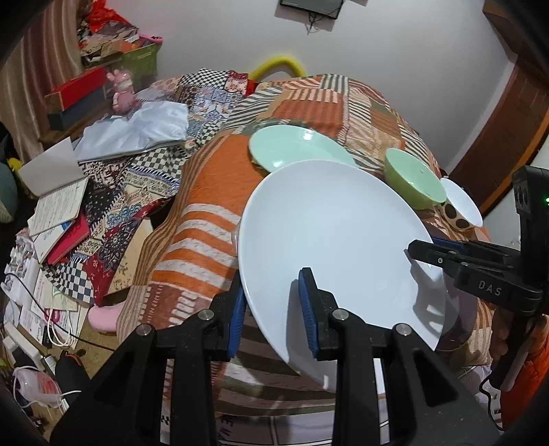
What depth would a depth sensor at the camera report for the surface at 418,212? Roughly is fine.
The range from the camera to the surface at 418,212 is 0.30 metres.
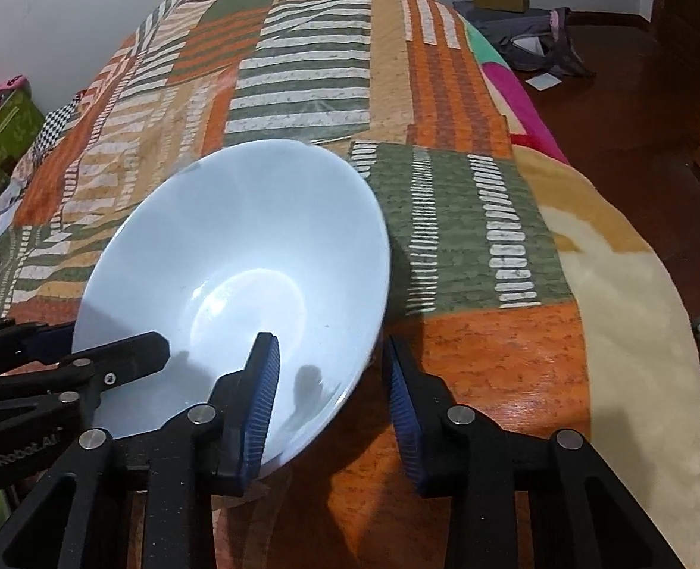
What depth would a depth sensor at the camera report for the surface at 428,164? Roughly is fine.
The range from the camera to the surface at 428,164 is 0.19 metres.
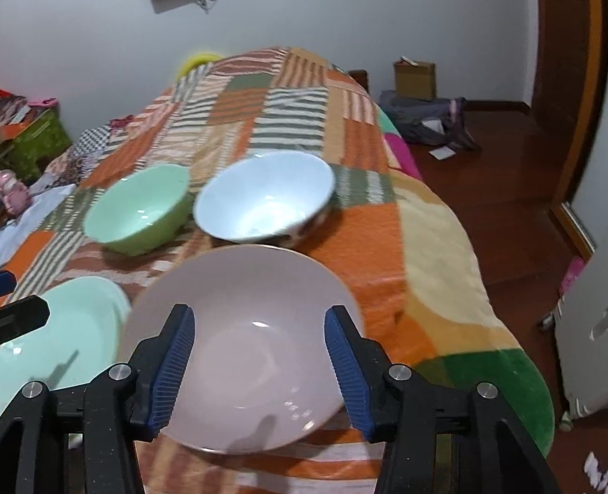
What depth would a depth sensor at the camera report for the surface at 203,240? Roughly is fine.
The range from the camera to the surface at 203,240 is 0.32 metres.
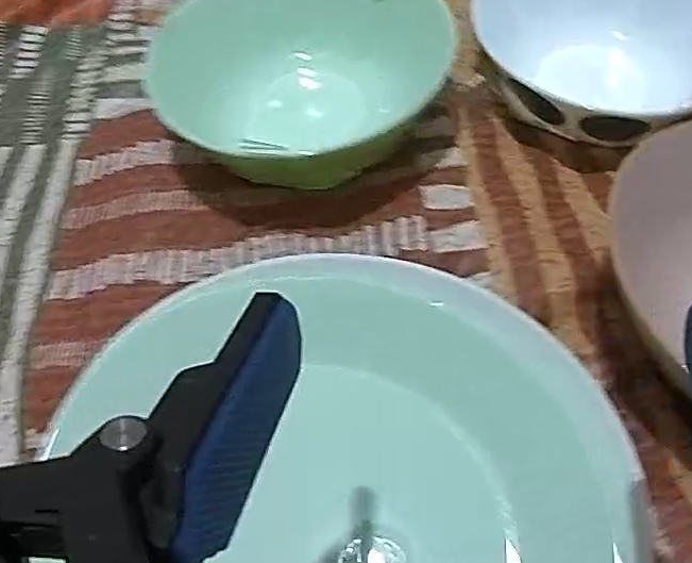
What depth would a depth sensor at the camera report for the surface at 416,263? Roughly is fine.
The range from the camera to the surface at 416,263 is 0.25 metres.
